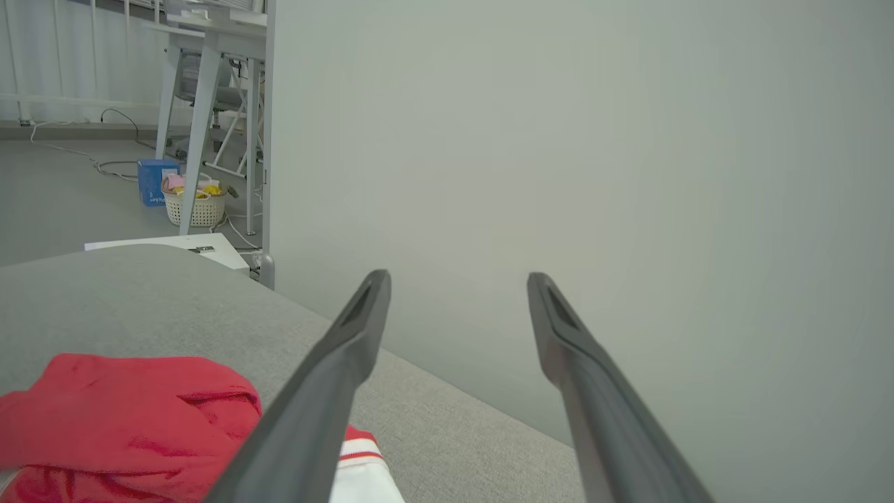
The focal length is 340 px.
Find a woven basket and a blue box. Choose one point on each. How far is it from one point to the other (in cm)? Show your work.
Woven basket: at (209, 205), depth ≈ 142.6 cm
Blue box: at (154, 168), depth ≈ 151.1 cm
Gap in the image plane ≈ 36.9 cm
Depth gap = 151.1 - 142.6 = 8.5 cm
Distance = √(gap in the image plane² + depth gap²) = √(36.9² + 8.5²) = 37.9 cm
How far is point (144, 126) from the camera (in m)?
2.61
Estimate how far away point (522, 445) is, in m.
0.37
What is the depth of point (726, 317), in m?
0.42
